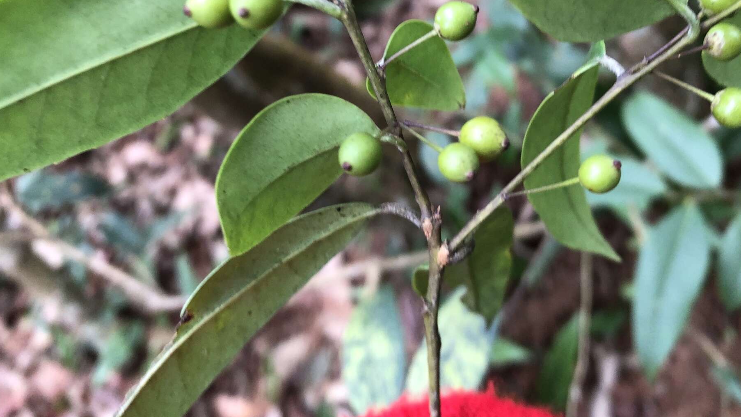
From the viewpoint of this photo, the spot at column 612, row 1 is 4 in away.
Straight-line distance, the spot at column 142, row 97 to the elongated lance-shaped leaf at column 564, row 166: 3 in.
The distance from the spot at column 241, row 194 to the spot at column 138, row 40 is 1 in.
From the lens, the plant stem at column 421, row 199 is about 5 in away.
